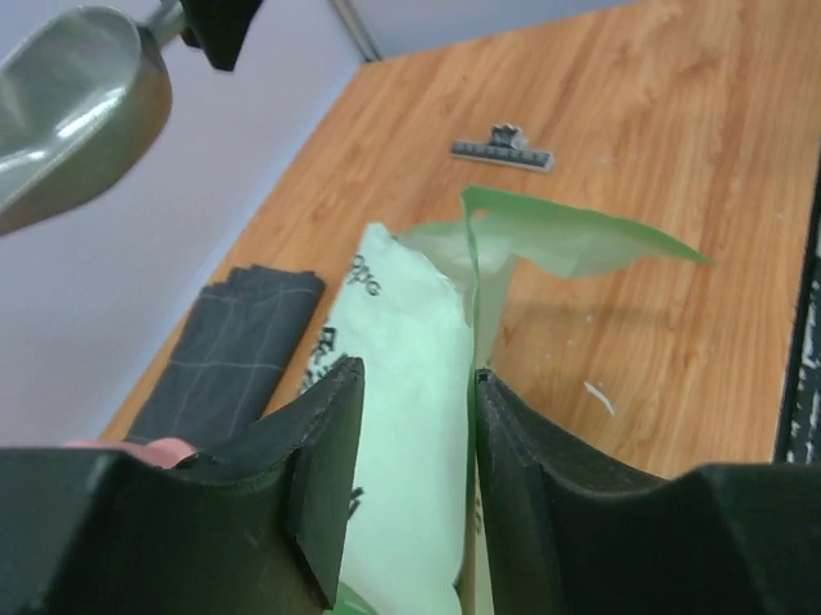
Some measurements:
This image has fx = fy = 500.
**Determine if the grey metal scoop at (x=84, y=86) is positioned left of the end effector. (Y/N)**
Y

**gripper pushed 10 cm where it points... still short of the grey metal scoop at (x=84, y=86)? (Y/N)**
Y

